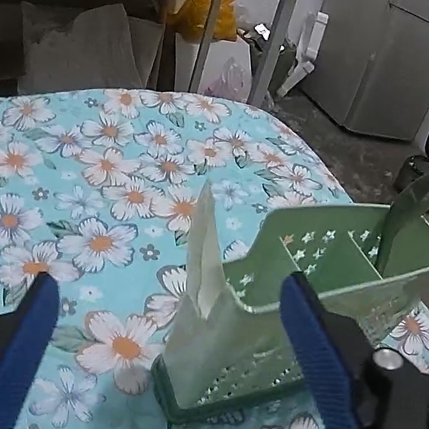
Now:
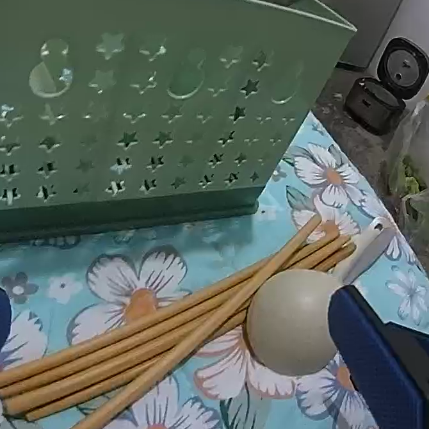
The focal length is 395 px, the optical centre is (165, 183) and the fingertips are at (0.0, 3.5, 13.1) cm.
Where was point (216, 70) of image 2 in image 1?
[367, 316]
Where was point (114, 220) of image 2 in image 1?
[266, 396]
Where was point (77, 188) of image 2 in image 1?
[252, 387]
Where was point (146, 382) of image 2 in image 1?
out of view
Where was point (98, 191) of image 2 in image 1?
[265, 385]
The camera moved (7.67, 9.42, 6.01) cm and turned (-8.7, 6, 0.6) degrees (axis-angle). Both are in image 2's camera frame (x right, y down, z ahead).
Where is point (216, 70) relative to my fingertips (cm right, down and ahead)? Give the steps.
Match in image 1: (367, 316)
Lens distortion: too large to triangulate
Depth: about 16.5 cm
Right of the camera: about 2.2 cm
Down from the camera: about -4.9 cm
Offset = (right, down, depth) - fingertips = (2.2, -4.9, 16.5) - (0.0, 3.5, 13.1) = (2.2, -8.4, 3.4) cm
Would the fingertips close on that exact spot? no
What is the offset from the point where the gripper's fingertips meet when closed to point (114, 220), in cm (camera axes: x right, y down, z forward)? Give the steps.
Match in image 1: (266, 396)
Lens distortion: too large to triangulate
Depth: about 21.5 cm
Right of the camera = (x - centre x) * depth / focal length = (114 - 165) * 21.5 / 395 = -2.8 cm
Down from the camera = (y - centre y) * depth / focal length = (220 - 183) * 21.5 / 395 = 2.0 cm
Offset = (right, down, depth) - fingertips = (-2.8, 2.0, 21.5) - (0.0, 3.5, 13.1) = (-2.8, -1.5, 8.4) cm
Would the fingertips close on that exact spot? no
